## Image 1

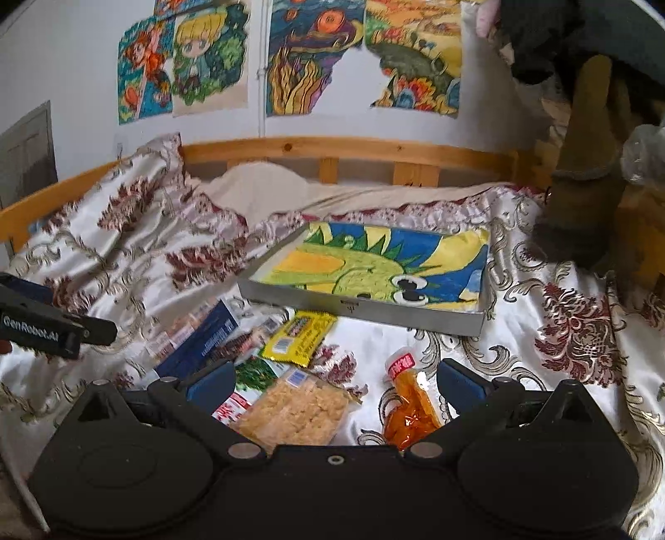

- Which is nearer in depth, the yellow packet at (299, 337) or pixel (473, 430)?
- pixel (473, 430)
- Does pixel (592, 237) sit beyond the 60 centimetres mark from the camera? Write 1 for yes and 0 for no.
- 0
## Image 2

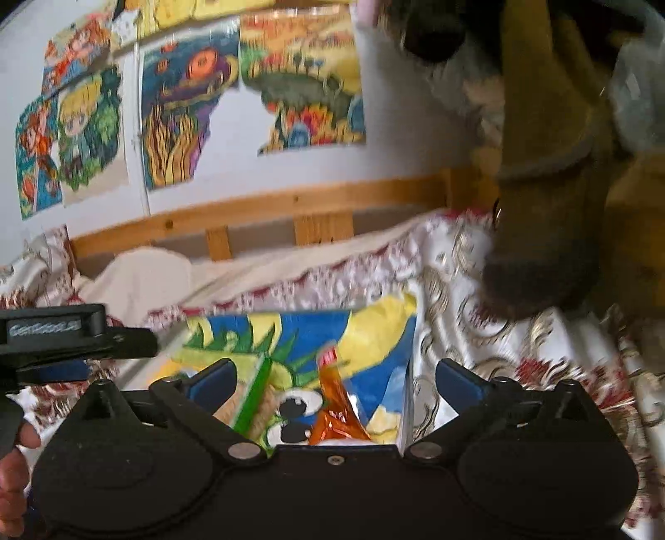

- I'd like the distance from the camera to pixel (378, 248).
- 52.7 centimetres
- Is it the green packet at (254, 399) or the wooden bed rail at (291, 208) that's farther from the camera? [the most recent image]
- the wooden bed rail
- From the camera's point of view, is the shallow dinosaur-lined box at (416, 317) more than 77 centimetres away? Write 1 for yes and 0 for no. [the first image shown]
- 0
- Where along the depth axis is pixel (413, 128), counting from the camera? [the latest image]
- 61.2 centimetres
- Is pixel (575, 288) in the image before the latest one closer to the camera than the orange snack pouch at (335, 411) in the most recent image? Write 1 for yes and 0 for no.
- 0
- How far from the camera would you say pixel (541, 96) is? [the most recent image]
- 19.9 centimetres
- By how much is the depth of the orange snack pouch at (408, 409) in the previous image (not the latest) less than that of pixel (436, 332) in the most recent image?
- 7.2 centimetres
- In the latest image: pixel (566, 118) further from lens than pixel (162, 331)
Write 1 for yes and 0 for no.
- 0
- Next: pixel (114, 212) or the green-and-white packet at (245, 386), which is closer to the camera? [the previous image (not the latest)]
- the green-and-white packet at (245, 386)
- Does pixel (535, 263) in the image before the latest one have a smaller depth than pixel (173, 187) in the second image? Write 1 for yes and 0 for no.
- 1
